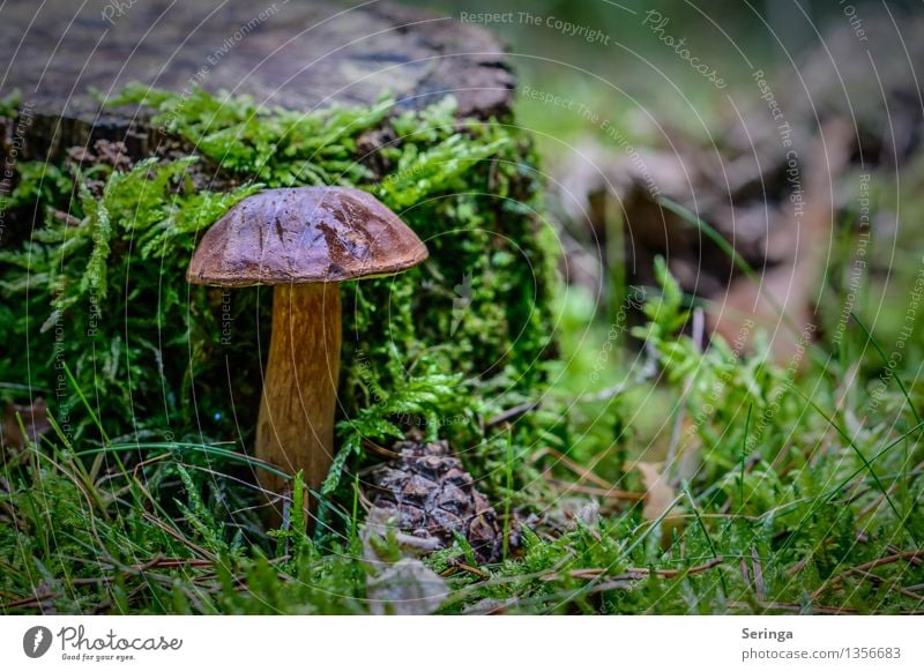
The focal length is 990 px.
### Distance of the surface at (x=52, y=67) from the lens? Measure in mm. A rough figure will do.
about 371 millimetres

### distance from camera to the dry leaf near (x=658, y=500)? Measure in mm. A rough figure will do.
about 352 millimetres

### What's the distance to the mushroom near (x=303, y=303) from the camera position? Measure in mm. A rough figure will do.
about 305 millimetres

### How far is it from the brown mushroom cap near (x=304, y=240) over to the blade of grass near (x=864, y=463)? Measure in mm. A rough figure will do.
about 189 millimetres

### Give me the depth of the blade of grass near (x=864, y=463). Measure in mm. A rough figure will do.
about 316 millimetres

